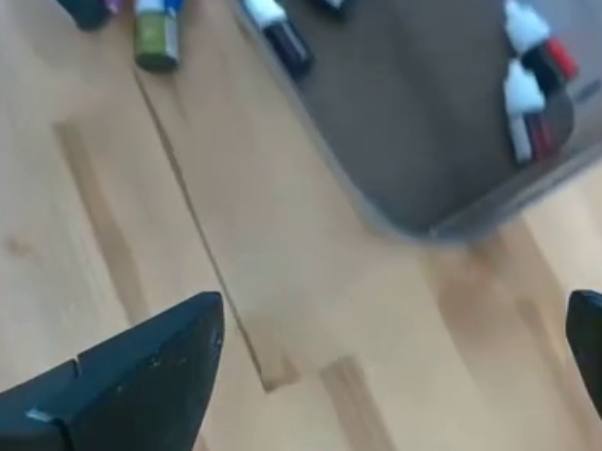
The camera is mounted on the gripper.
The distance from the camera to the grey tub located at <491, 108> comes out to 248 mm.
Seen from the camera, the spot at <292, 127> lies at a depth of 254 mm.
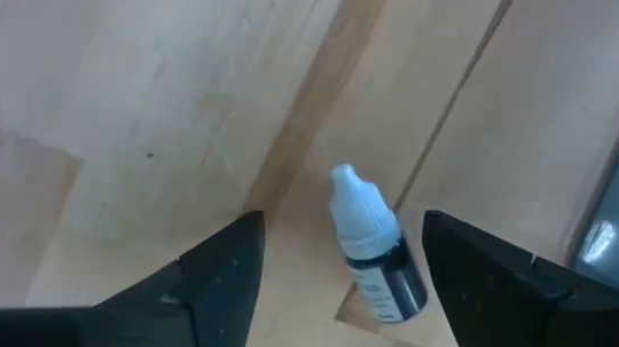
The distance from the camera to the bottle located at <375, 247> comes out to 101 mm.
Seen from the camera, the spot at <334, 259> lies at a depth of 121 mm.
